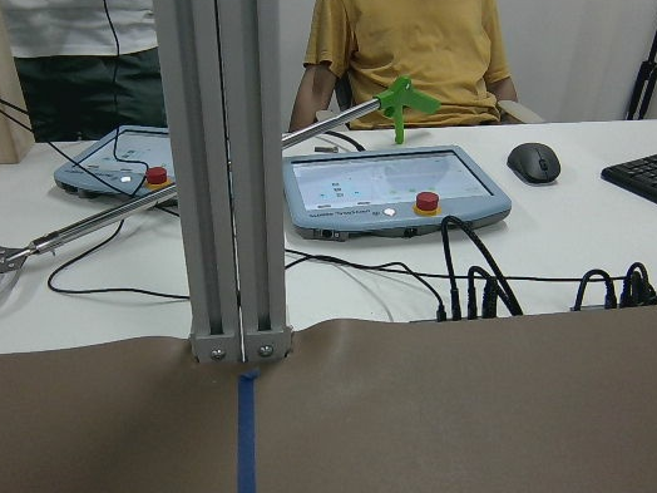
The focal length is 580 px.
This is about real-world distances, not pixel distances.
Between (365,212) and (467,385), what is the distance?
400 millimetres

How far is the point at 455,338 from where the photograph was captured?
433mm

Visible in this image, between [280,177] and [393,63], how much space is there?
1.338m

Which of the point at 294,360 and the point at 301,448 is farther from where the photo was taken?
the point at 294,360

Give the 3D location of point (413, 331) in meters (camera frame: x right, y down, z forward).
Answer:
(0.064, 0.065, 0.438)

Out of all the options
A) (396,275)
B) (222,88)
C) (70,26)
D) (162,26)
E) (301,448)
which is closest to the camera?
(162,26)

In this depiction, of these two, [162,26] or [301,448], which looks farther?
[301,448]

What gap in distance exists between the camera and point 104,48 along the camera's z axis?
4.103 feet

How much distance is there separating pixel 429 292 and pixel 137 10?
3.156ft

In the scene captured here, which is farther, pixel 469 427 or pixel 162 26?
pixel 469 427

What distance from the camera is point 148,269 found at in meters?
0.693

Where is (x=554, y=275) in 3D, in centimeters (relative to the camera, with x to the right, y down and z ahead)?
(27.1, 3.5, 69.6)

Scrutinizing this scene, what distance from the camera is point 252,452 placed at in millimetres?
341

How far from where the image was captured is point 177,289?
0.660 meters

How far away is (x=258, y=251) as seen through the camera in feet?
1.198

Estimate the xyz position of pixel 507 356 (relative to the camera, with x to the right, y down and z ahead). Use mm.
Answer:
(128, 79, 417)

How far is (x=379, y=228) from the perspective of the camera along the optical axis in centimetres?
74.3

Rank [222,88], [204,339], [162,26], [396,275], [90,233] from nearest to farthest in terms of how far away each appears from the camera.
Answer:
1. [162,26]
2. [222,88]
3. [204,339]
4. [396,275]
5. [90,233]

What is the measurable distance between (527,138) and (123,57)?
0.864 m

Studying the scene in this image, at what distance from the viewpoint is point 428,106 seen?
40.69 inches

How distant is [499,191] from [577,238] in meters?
0.119

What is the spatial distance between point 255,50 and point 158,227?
51.0cm

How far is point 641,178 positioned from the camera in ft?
2.936
